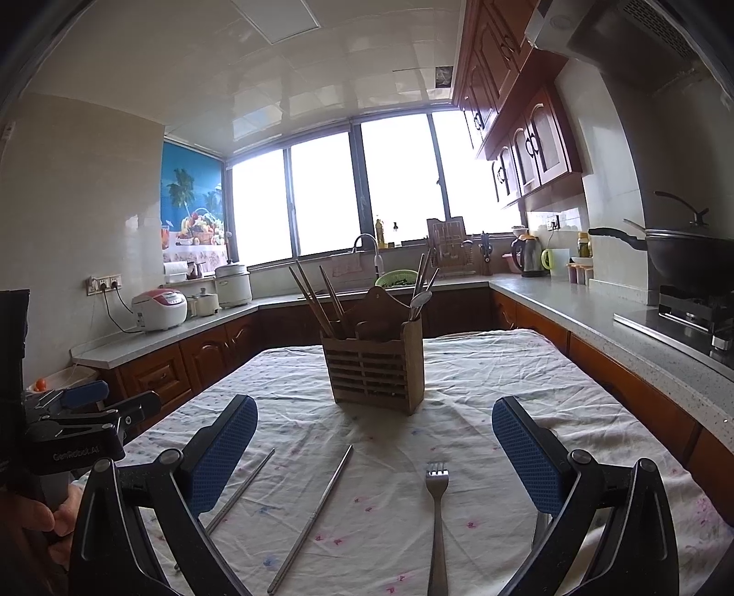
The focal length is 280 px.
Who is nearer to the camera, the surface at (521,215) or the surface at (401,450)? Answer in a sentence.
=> Comparing the surface at (521,215) with the surface at (401,450), the nearer to the camera is the surface at (401,450).
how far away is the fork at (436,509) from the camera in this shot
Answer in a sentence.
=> The distance between the lens and the fork at (436,509) is 0.21 m.
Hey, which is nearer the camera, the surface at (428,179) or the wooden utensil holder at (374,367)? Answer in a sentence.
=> The surface at (428,179) and the wooden utensil holder at (374,367) differ in depth, and the closer of them is the wooden utensil holder at (374,367).
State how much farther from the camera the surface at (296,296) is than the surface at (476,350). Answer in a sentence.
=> The depth of the surface at (296,296) exceeds that of the surface at (476,350) by 1.32 m.
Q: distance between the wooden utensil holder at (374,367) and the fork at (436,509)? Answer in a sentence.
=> The actual distance between the wooden utensil holder at (374,367) and the fork at (436,509) is close to 0.24 m.
